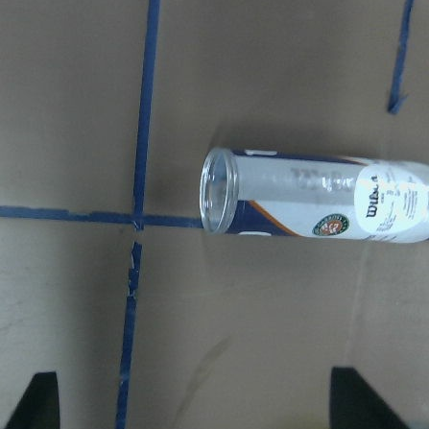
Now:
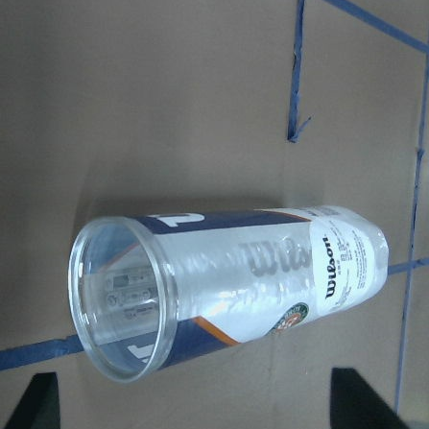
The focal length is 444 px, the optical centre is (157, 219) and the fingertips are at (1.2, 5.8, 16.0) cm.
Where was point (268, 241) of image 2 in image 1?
[317, 171]
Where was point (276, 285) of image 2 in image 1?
[316, 197]
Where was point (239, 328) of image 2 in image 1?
[284, 217]
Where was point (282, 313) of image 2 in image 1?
[321, 216]
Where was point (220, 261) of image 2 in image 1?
[273, 175]
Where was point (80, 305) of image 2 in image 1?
[205, 196]
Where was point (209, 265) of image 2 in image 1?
[264, 176]
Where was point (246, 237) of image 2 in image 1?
[298, 166]
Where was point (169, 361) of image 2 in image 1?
[235, 224]
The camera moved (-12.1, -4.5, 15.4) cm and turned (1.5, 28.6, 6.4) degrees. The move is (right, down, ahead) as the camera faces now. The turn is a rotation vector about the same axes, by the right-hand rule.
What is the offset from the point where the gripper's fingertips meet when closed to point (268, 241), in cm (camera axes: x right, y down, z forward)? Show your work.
In image 1: (317, 171)
Lens distortion: small
With the camera's turn undone = (317, 171) rotated by (-1.5, -28.6, -6.4) degrees = (83, 180)
Parallax in x = 83 − 268 = -185 px
Pixels from centre = 83 − 157 = -74 px
Depth = (focal length × move right − pixels from centre × move ahead) / parallax = (444 × (-12.1) − (-74) × 15.4) / (-185) = (-5372.4 − (-1139.6)) / (-185) = -4232.8 / (-185) = 22.9 cm
Right of the camera = (x − centre x) × depth / focal length = (268 − 157) × 22.9 / 444 = 5.7 cm
Down from the camera = (y − centre y) × depth / focal length = (241 − 219) × 22.9 / 444 = 1.1 cm
From the fingertips = (right, down, depth) − fingertips = (5.7, 1.1, 22.9) − (1.2, 5.8, 16.0) = (4.5, -4.7, 6.9) cm
If I closed now, would that point be between the fingertips? no
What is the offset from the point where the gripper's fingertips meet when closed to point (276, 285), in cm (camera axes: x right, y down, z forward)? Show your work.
In image 1: (316, 197)
Lens distortion: small
With the camera's turn undone = (316, 197) rotated by (-1.5, -28.6, -6.4) degrees = (85, 205)
Parallax in x = 85 − 276 = -191 px
Pixels from centre = 85 − 157 = -72 px
Depth = (focal length × move right − pixels from centre × move ahead) / parallax = (444 × (-12.1) − (-72) × 15.4) / (-191) = (-5372.4 − (-1108.8)) / (-191) = -4263.6 / (-191) = 22.3 cm
Right of the camera = (x − centre x) × depth / focal length = (276 − 157) × 22.3 / 444 = 6.0 cm
Down from the camera = (y − centre y) × depth / focal length = (285 − 219) × 22.3 / 444 = 3.3 cm
From the fingertips = (right, down, depth) − fingertips = (6.0, 3.3, 22.3) − (1.2, 5.8, 16.0) = (4.8, -2.5, 6.3) cm
If I closed now, would that point be between the fingertips? no
